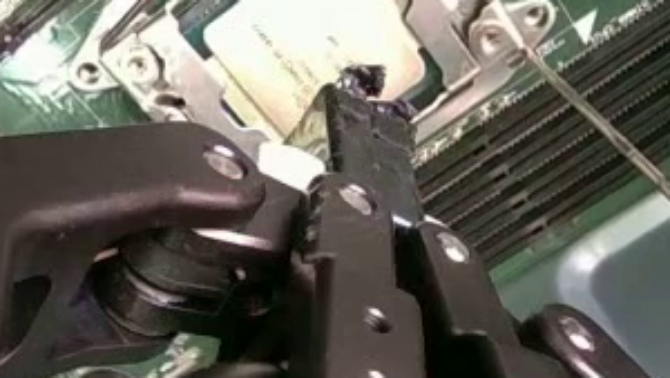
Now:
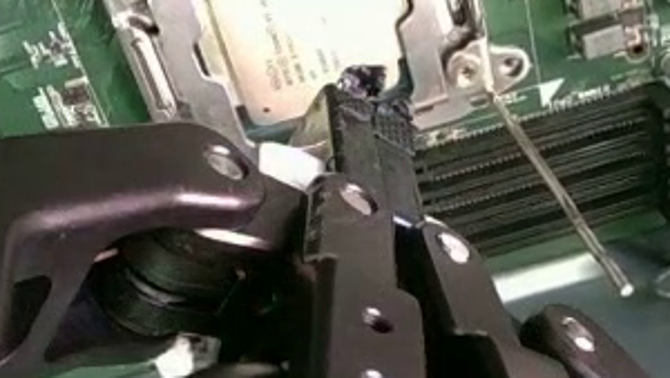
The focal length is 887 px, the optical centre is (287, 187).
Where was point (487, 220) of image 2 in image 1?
[569, 173]
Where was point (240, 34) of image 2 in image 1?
[257, 78]
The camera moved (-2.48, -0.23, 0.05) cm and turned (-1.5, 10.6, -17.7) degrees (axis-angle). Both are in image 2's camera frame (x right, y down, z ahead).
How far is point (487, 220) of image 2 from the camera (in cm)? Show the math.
Same point in image 1: (569, 173)
Lens distortion: small
Corrected for the turn = (569, 173) rotated by (1.5, -10.6, 17.7) degrees = (394, 209)
Parallax in x = 394 - 487 = -93 px
Pixels from centre = 394 - 287 = 107 px
Depth = (focal length · move right - pixels from centre · move ahead) / parallax = (887 · (-2.48) - 107 · 0.05) / (-93) = (-2199.76 - 5.35) / (-93) = -2205.11 / (-93) = 23.7 cm
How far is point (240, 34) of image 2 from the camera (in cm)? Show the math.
Same point in image 1: (257, 78)
Lens distortion: small
Corrected for the turn = (257, 78) rotated by (1.5, -10.6, 17.7) degrees = (132, 23)
Parallax in x = 132 - 240 = -108 px
Pixels from centre = 132 - 287 = -155 px
Depth = (focal length · move right - pixels from centre · move ahead) / parallax = (887 · (-2.48) - (-155) · 0.05) / (-108) = (-2199.76 - (-7.75)) / (-108) = -2192.01 / (-108) = 20.3 cm
